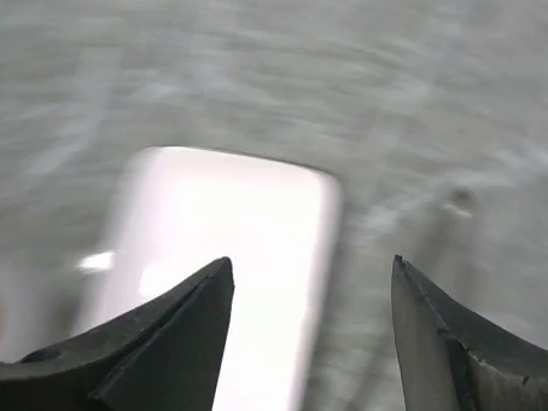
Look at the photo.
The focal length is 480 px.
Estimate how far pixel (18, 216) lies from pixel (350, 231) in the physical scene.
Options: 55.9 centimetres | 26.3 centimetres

26.3 centimetres

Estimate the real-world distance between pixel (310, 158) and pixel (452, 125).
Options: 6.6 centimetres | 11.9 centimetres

11.9 centimetres

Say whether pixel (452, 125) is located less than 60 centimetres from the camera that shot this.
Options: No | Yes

Yes

